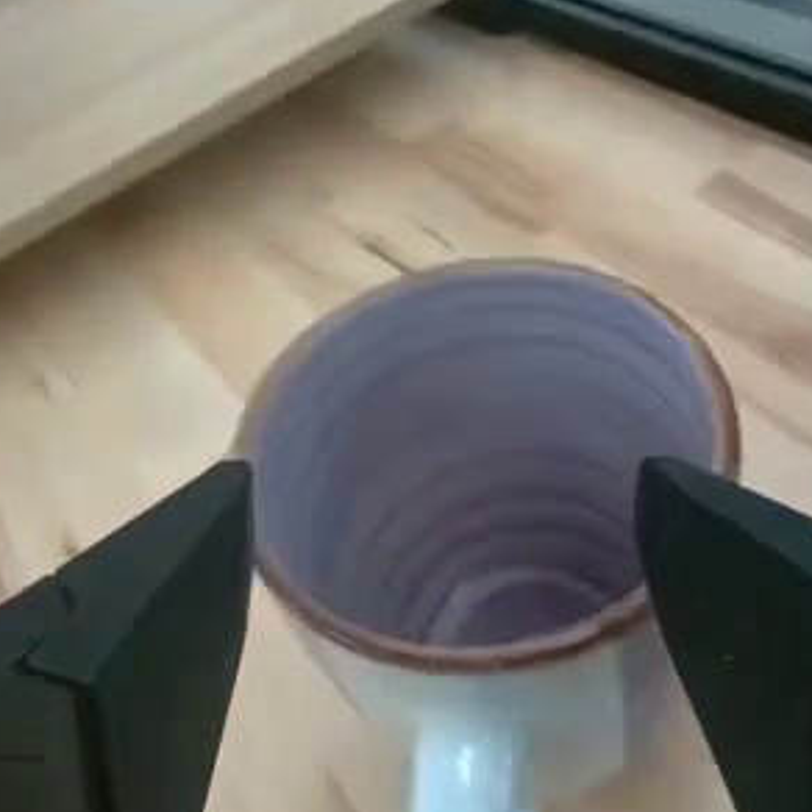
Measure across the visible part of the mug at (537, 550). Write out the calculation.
True size ≈ 9.1 cm
Endpoints: (380, 288), (641, 724)
Apparent size = √((641 − 380)² + (724 − 288)²) = 508 px
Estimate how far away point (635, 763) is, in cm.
20.6
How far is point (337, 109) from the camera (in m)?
0.431
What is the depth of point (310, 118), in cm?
43.3
